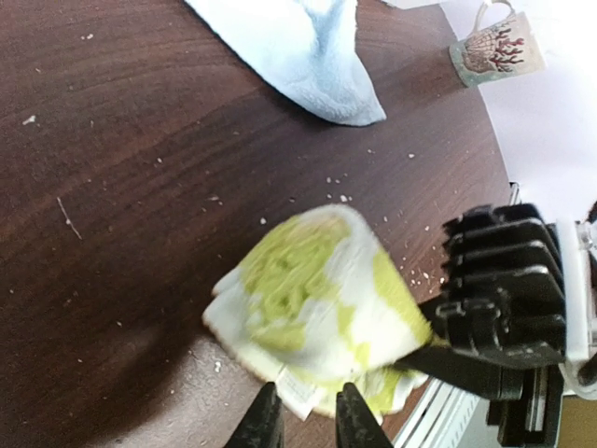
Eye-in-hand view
Who is nearer to the camera, the patterned cup at x=490, y=48 or the towel at x=312, y=302?
the towel
Who is nearer to the camera, pixel x=178, y=350 or pixel x=72, y=396?
pixel x=72, y=396
Camera distance of pixel x=248, y=306 in inches?
4.5 inches
Please give distance of the towel at x=312, y=302 from the patterned cup at x=490, y=48. Use inches.
17.9 inches
From where this photo was taken, how far away is pixel x=131, y=209 in inches?
4.4 inches
From pixel x=298, y=267, how far is pixel x=248, y=306 in inches?
1.0 inches
Give me the depth of pixel x=111, y=91. Use inches.
4.2 inches
